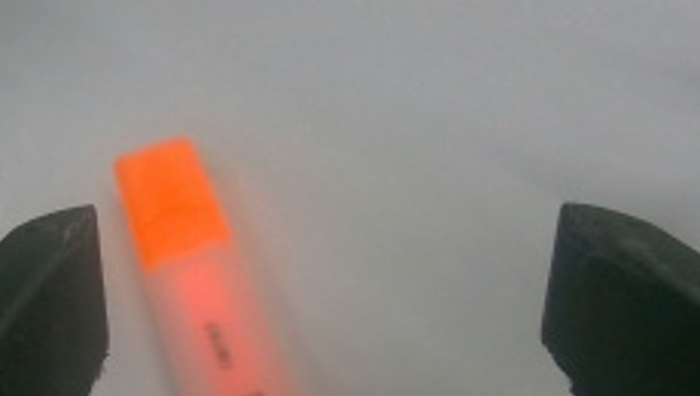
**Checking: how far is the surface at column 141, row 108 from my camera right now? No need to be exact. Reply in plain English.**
I'd estimate 22 cm.

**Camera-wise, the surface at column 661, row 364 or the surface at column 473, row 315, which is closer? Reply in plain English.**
The surface at column 661, row 364.

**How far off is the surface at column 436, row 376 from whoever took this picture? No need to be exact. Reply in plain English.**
16 cm from the camera.

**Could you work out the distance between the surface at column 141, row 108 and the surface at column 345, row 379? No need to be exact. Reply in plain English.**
It's about 12 cm.

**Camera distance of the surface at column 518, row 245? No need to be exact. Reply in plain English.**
Somewhere near 18 cm.

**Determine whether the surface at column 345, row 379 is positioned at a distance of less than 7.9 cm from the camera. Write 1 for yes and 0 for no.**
0

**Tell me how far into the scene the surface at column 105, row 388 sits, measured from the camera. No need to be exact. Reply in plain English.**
The surface at column 105, row 388 sits about 16 cm away.

